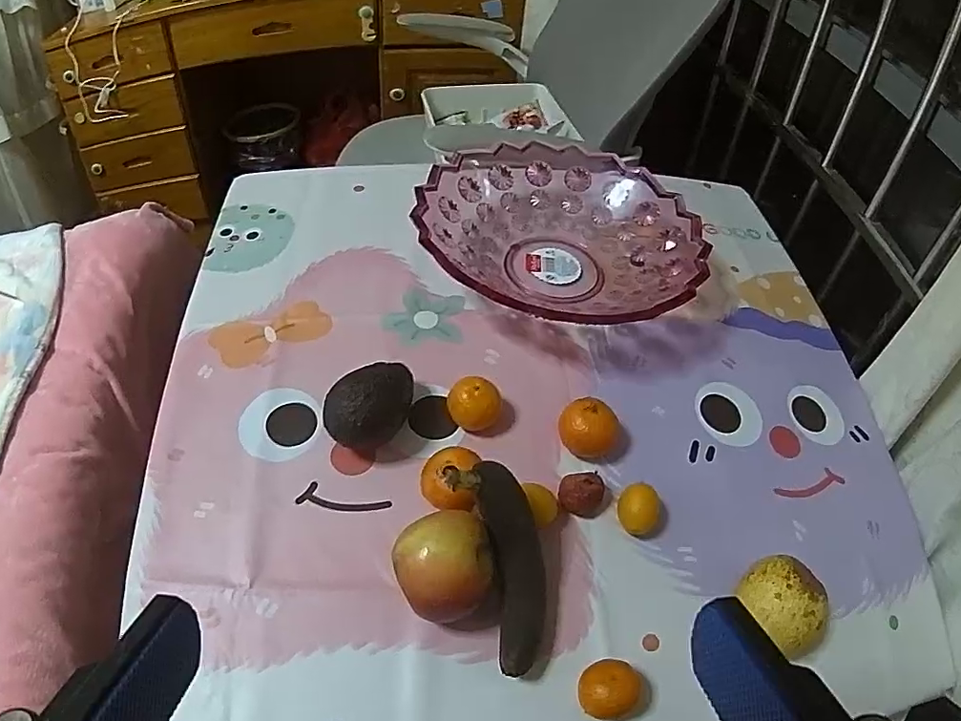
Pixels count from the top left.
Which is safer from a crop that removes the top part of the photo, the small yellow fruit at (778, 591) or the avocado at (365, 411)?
the small yellow fruit

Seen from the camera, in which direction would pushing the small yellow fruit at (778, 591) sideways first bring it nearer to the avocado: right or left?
left

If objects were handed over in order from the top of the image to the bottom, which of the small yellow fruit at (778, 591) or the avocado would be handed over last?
the small yellow fruit

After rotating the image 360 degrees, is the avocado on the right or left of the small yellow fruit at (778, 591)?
left

